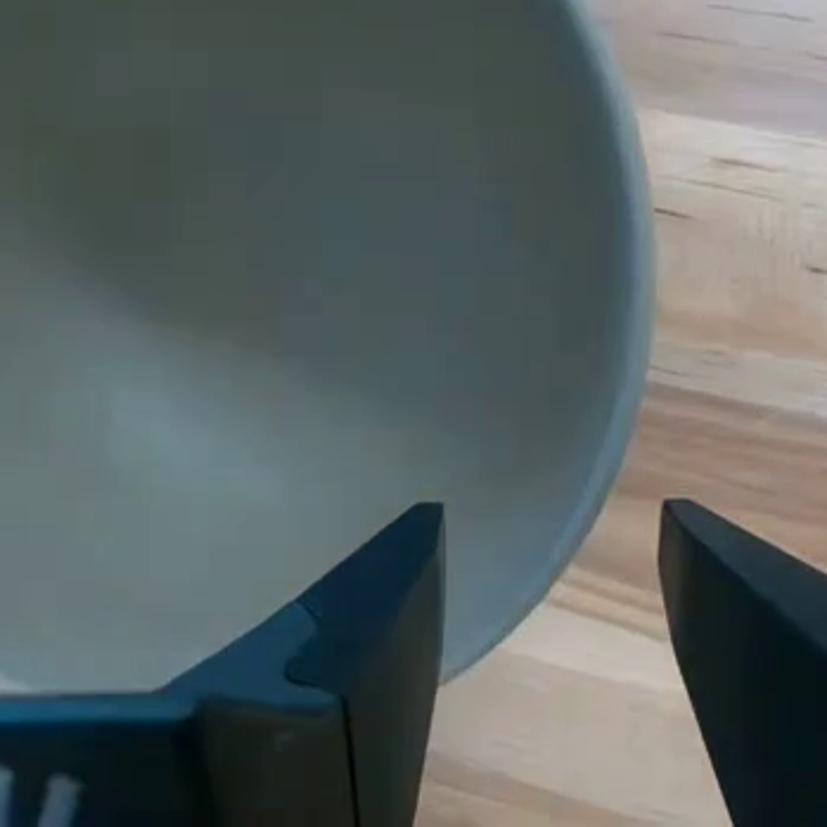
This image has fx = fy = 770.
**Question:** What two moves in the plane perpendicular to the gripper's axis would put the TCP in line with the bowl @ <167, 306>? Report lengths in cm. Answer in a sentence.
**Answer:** The offset is 8.4 cm to the left and 1.4 cm up.

